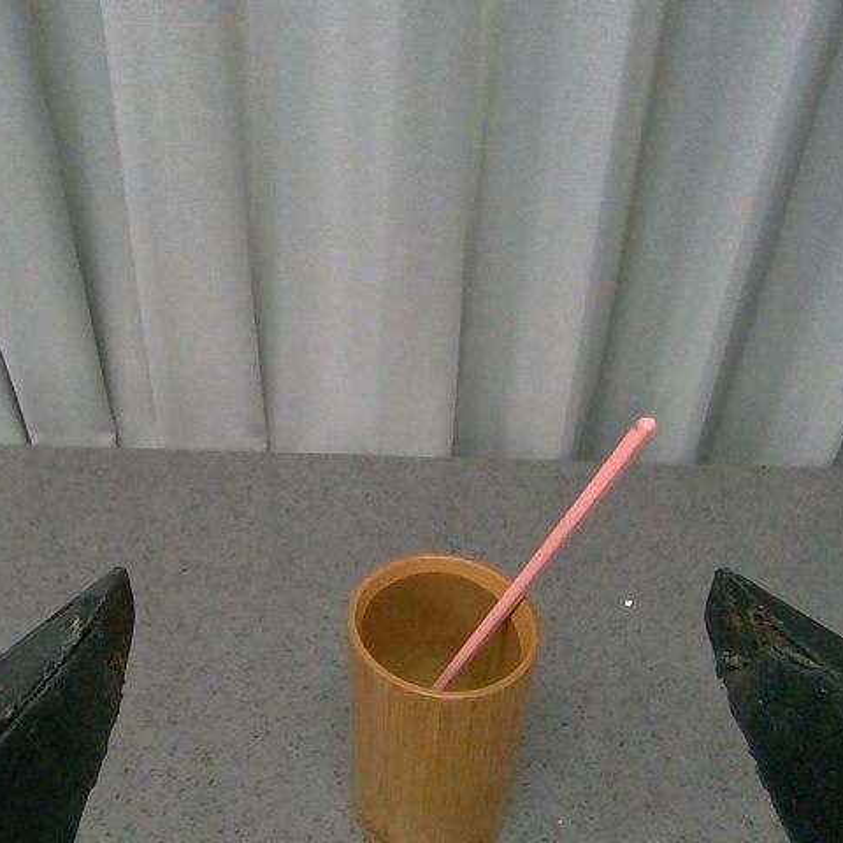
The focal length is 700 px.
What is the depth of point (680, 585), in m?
0.498
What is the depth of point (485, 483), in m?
0.604
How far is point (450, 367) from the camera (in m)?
0.613
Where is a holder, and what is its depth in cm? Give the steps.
Position in the image: (439, 712)
Edges: (352, 698), (529, 698)
Apparent size = 529 - 352 = 177 px
Actual size ~ 7.4 cm
Distance = focal length * actual size / apparent size = 700 * 7.4 / 177 = 29.3 cm
